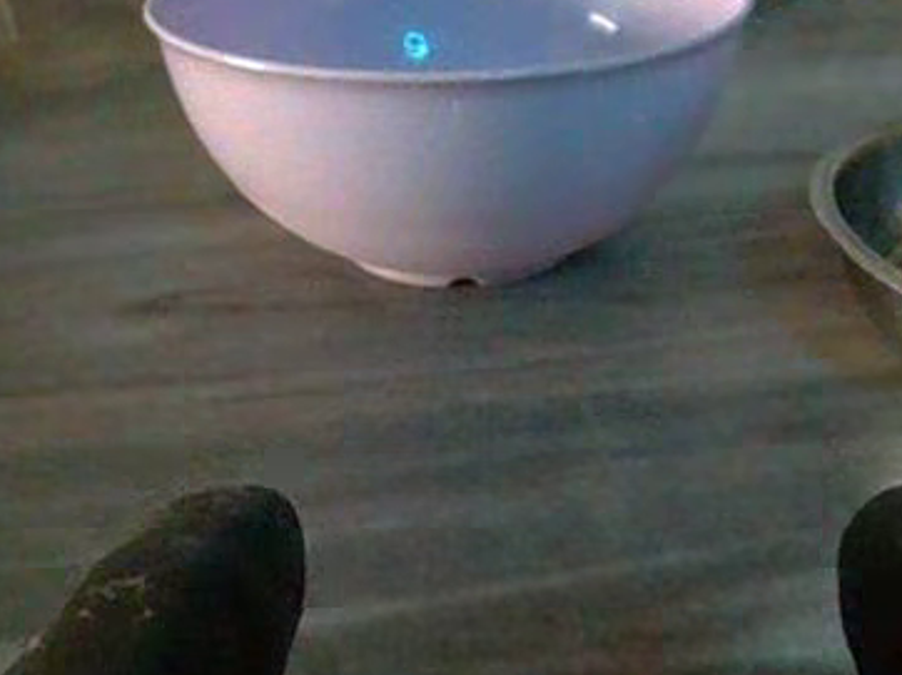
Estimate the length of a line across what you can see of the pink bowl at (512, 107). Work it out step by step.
Actual size: about 12.1 cm
Opposite edges: (180, 107), (716, 107)
Size in pixels = 716 - 180 = 536 px
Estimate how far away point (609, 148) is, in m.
0.220
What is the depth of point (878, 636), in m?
0.090
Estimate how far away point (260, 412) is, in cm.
21.6
